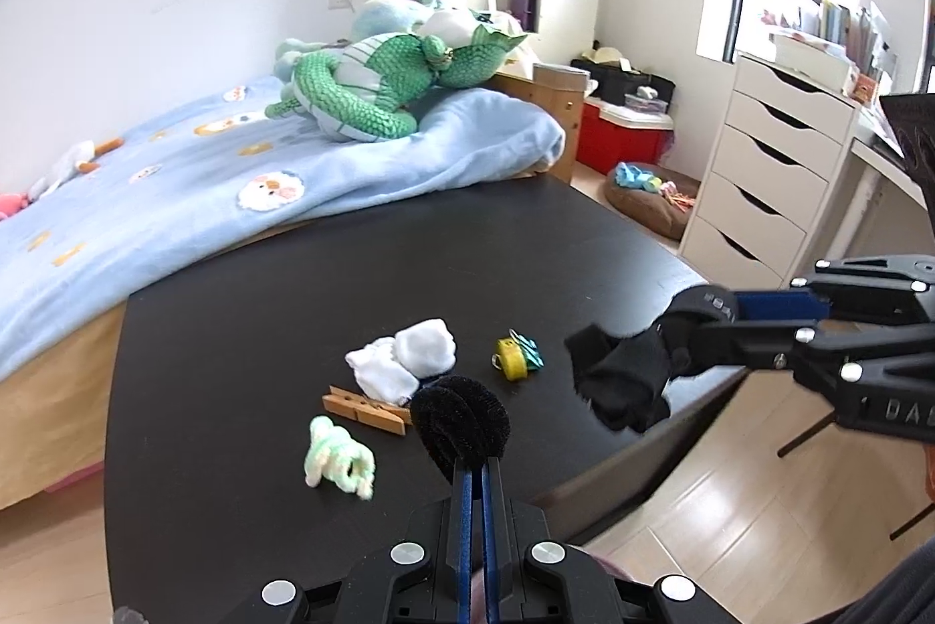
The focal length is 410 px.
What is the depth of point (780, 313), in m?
0.139
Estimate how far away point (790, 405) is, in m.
0.774
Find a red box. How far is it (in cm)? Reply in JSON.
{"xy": [613, 136], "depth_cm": 138.6}
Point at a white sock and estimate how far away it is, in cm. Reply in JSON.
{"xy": [424, 348], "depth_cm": 25.8}
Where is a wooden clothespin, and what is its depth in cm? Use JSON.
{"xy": [342, 402], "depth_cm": 25.4}
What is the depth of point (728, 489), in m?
0.639
